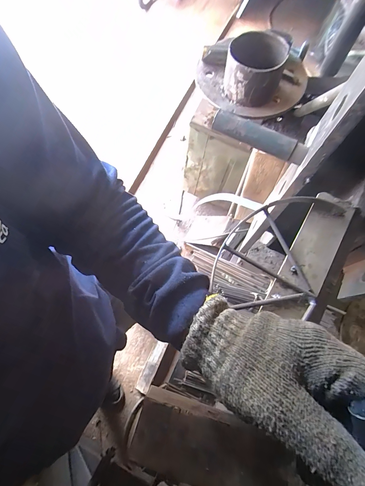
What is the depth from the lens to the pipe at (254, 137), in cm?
41.9
